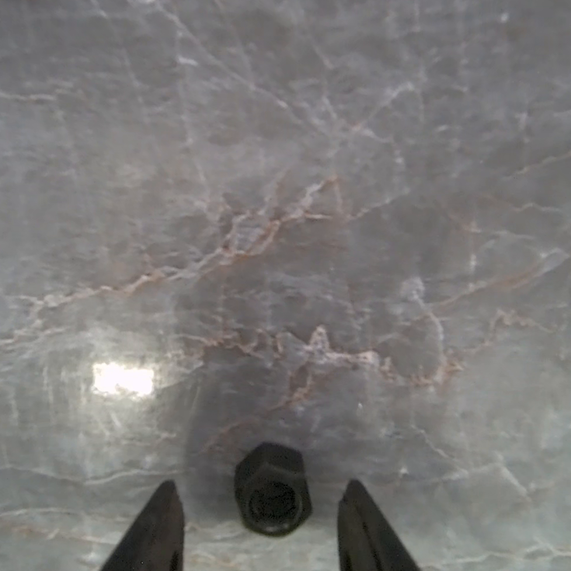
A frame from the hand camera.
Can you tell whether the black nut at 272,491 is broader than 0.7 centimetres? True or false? True.
